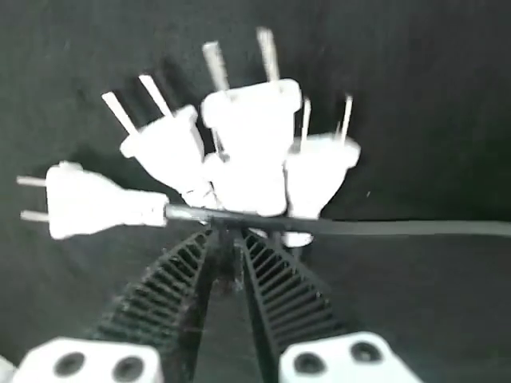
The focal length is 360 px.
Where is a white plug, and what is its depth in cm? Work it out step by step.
Position in the image: (88, 203)
Endpoints: (89, 171), (97, 231)
Size in pixels = √((97 − 89)² + (231 − 171)²) = 61 px
Actual size ≈ 2.1 cm
Depth = focal length × actual size ÷ size in pixels = 360 × 2.1 ÷ 61 = 12.4 cm
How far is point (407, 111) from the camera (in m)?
0.113
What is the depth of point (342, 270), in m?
0.139
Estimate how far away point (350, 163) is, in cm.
11.5
